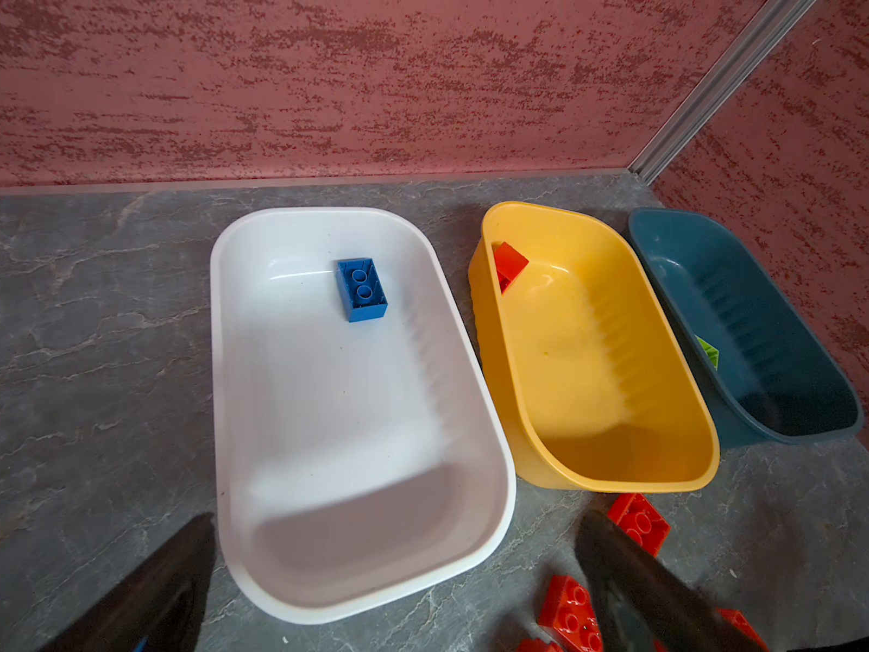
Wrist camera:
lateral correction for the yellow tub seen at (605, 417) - right
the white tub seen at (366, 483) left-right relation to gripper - left
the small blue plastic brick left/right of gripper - left
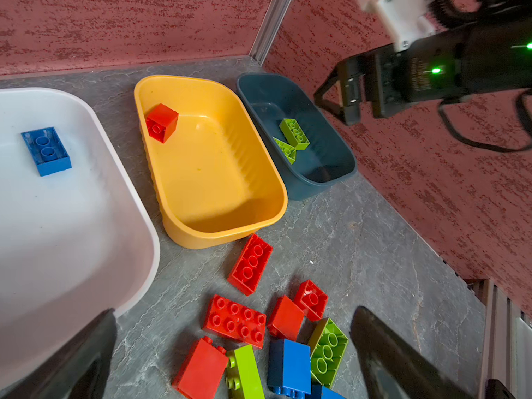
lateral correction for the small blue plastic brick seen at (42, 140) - left
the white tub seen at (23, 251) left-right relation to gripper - left
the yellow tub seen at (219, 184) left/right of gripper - left
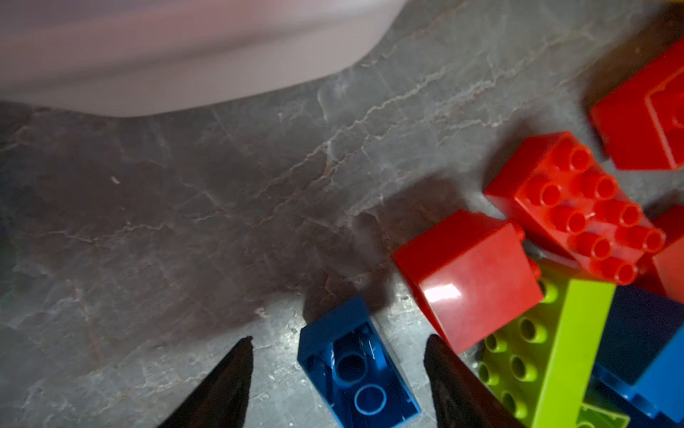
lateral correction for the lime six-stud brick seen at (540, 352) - right
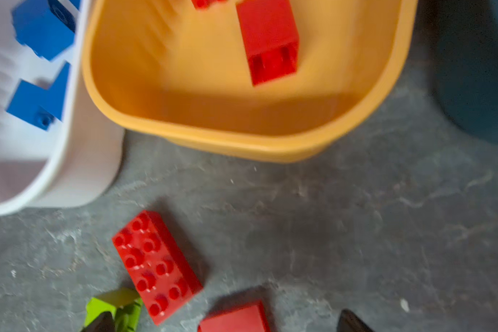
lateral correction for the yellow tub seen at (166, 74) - left
